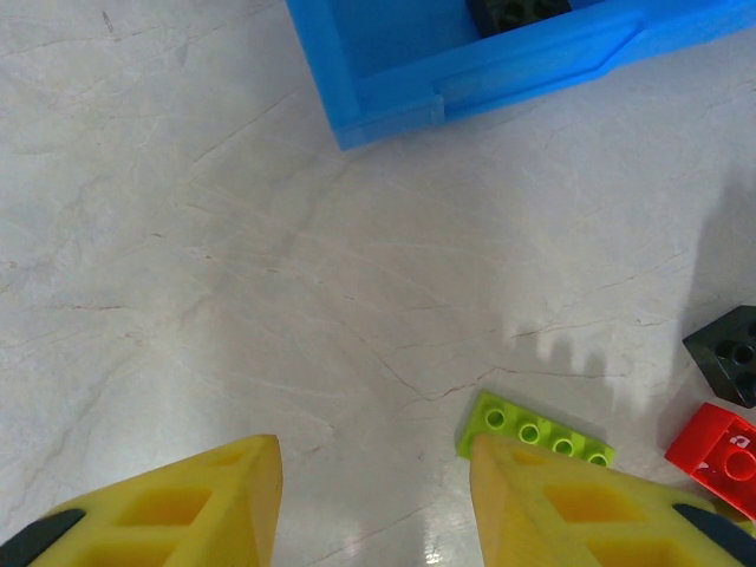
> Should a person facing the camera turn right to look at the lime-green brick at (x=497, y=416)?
no
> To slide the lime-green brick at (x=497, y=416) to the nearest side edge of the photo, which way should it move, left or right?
right
